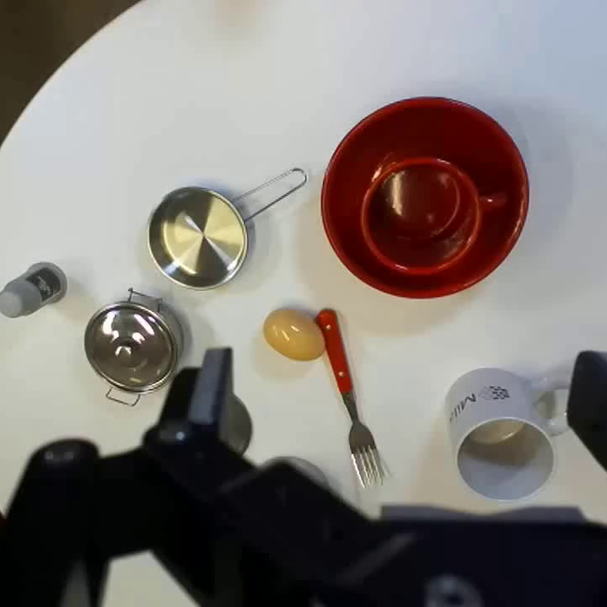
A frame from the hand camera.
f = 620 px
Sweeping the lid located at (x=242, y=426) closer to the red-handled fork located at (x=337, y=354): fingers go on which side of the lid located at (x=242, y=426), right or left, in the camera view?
left

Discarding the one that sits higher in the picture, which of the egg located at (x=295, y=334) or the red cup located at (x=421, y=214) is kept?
the egg

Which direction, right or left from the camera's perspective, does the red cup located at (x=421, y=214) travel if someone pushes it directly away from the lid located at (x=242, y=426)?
right

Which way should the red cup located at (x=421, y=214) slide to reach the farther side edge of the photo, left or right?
left

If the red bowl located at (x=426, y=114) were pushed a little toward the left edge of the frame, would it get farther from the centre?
no

